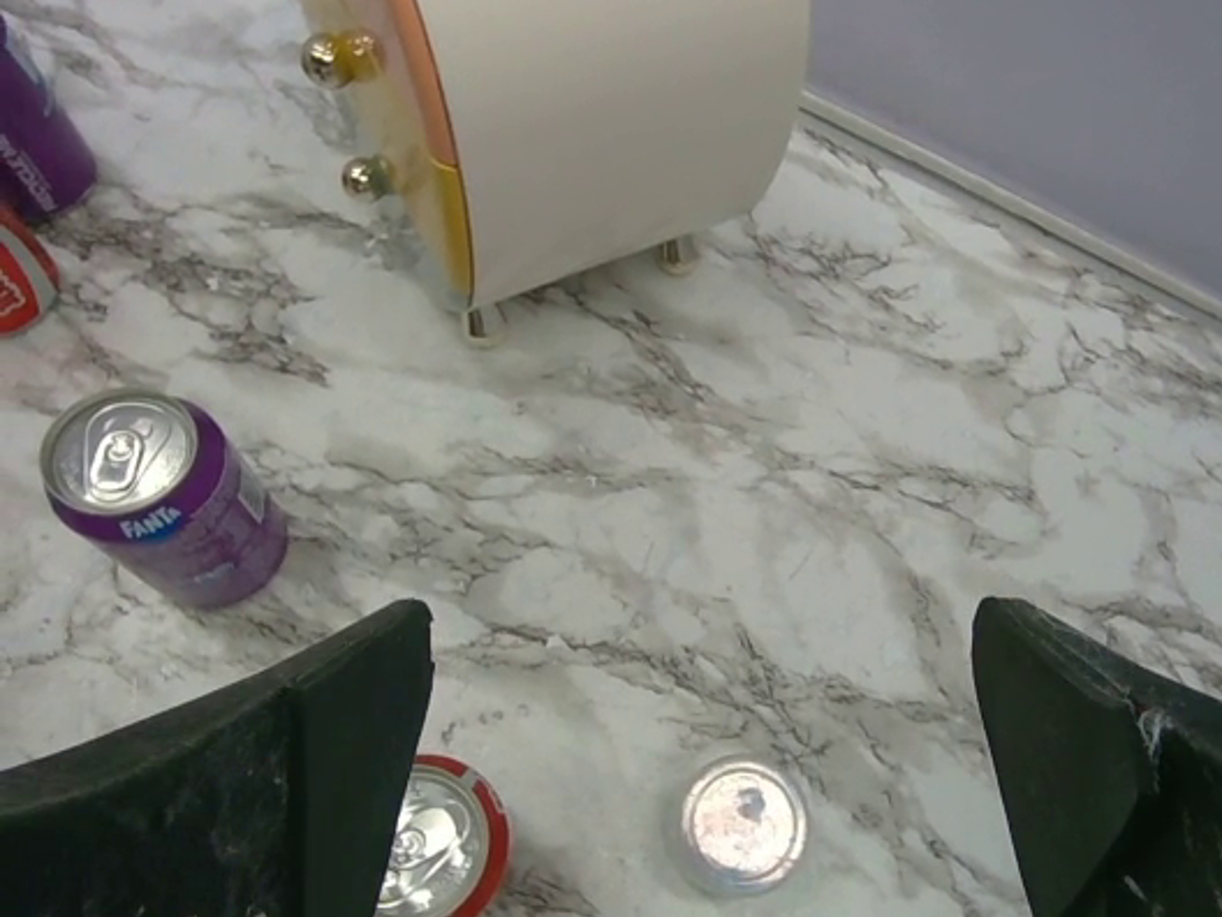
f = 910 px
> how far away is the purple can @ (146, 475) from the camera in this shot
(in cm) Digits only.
34.3
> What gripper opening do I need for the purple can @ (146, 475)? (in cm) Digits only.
6.6
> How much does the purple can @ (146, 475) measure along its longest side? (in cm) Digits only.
11.2
